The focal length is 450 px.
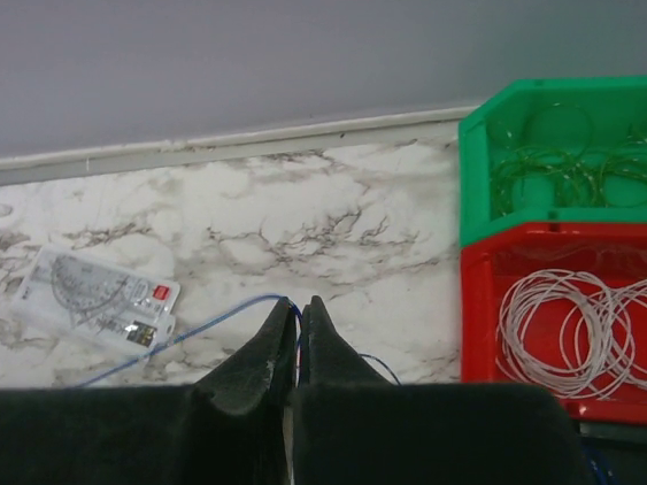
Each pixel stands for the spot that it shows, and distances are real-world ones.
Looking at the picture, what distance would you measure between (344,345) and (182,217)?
0.38 metres

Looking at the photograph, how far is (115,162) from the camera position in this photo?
1.650 ft

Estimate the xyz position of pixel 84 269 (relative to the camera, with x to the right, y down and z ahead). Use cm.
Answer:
(-23.7, 2.7, 44.3)

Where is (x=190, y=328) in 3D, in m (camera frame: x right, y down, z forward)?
(-0.119, 0.076, 0.400)

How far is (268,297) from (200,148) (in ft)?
0.63

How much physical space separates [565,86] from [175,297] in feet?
1.20

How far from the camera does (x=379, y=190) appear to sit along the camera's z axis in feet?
1.38

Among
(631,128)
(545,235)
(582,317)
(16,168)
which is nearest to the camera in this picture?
(545,235)

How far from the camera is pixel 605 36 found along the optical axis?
1.229 ft

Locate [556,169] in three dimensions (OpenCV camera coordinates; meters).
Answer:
(0.202, -0.063, 0.388)

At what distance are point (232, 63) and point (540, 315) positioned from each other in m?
0.34

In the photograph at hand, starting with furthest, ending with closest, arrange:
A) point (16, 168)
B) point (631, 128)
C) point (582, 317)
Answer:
point (16, 168) > point (631, 128) > point (582, 317)

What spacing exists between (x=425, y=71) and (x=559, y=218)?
0.19 metres

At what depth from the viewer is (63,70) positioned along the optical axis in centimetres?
41.5

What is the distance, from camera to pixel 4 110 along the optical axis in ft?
1.53

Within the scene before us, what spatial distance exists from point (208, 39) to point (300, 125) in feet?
0.41

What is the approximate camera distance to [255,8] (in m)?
0.36

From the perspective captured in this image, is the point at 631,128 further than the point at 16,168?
No

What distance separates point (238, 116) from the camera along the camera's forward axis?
471 mm

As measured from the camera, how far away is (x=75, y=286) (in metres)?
0.44

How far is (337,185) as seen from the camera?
17.04 inches

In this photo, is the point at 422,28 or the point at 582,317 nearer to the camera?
the point at 582,317

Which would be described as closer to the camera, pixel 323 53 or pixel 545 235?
pixel 545 235
